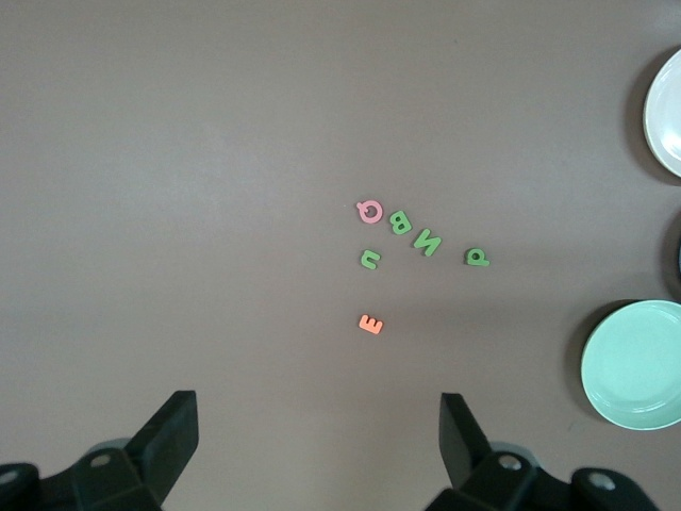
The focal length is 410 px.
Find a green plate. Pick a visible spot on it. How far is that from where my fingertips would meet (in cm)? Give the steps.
Where the fingertips would meet: at (318, 416), depth ≈ 16.4 cm
Green plate: at (632, 351), depth ≈ 62.1 cm
Ahead = object depth − fingertip depth = 62.1 − 16.4 = 45.7 cm
Right of the fingertips ≈ 44.9 cm
Down from the fingertips ≈ 7.7 cm
Total distance = √(ahead² + right² + down²) = √(45.7² + 44.9² + 7.7²) = 64.5 cm
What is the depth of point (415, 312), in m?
0.621
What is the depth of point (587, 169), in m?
0.596
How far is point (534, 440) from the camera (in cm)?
64.3
